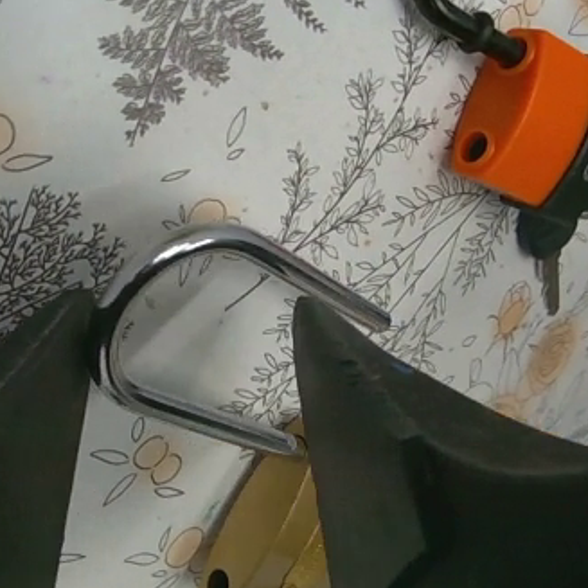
In camera coordinates, the brass padlock at <265, 576> has a depth of 18.3 cm.
The left/right displacement of the brass padlock at <265, 576> relative to the tool tip is 2.0 cm to the right.
